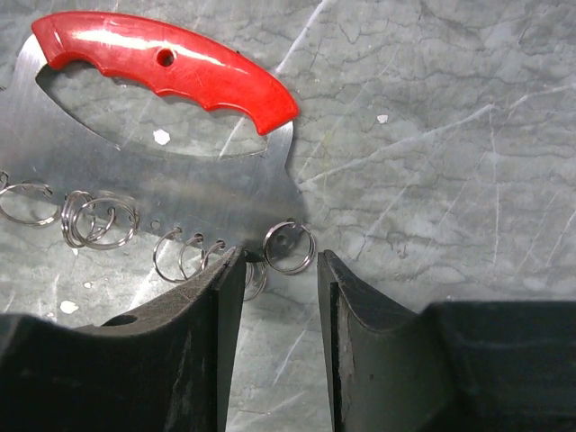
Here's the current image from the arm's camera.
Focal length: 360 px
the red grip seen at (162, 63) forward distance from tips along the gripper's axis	62 millimeters
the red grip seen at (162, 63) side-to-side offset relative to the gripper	left: 53 millimeters
